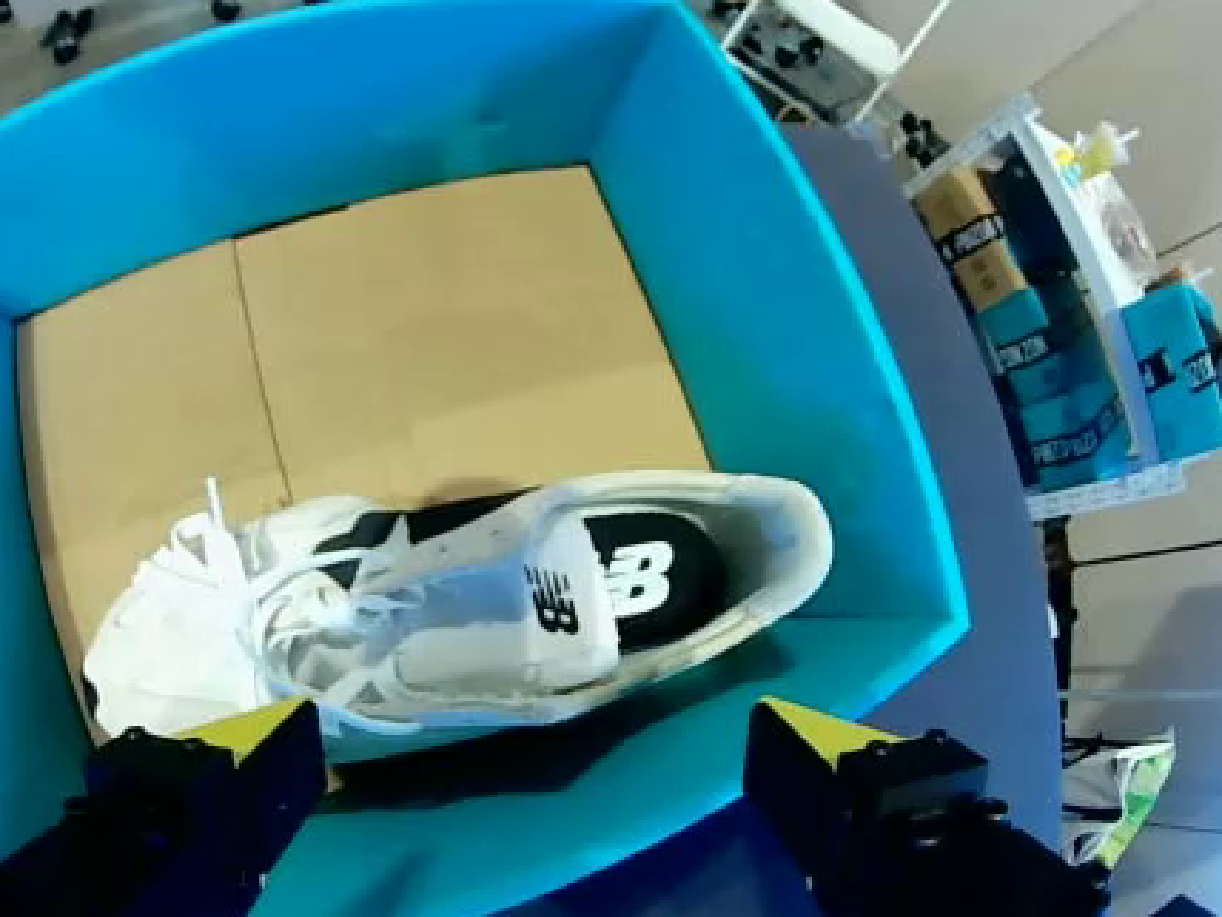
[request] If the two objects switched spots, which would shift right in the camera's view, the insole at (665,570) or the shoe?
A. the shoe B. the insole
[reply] A
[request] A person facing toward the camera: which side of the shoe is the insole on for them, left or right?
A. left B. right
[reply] A
